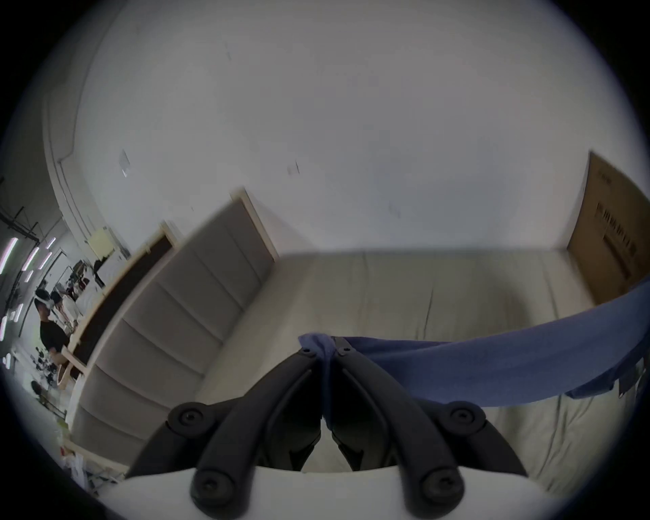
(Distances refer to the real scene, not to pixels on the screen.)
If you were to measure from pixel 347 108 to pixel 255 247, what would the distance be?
645mm

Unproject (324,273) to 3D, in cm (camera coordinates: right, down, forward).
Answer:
(-0.3, 4.7, 75.1)

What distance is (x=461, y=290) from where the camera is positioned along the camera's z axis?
1.648 ft

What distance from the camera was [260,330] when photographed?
61.4cm

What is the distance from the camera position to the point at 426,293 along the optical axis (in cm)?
54.3

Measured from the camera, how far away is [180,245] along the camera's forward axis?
1.651ft

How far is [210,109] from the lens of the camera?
1.673 ft

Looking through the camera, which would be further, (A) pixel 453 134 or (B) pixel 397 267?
(B) pixel 397 267

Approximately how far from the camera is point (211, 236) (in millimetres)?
597

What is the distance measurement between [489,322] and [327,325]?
487 mm

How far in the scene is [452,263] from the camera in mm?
593

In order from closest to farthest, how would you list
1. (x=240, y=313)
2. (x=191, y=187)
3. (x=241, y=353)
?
(x=241, y=353) < (x=240, y=313) < (x=191, y=187)

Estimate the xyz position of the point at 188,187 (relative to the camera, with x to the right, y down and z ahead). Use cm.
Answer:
(-73.1, -39.3, 80.9)

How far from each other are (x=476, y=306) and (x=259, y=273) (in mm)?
831

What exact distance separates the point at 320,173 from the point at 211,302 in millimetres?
589

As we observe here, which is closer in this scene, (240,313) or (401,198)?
(401,198)

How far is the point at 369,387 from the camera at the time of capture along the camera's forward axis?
64 mm

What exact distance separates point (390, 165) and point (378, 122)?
14.5cm

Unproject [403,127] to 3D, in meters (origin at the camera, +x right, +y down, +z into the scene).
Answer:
(0.229, -0.393, 0.448)

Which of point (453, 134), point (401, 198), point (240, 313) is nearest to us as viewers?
point (453, 134)

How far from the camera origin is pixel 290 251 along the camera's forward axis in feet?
3.072

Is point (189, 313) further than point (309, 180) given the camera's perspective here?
No

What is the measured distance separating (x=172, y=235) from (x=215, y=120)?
952 millimetres
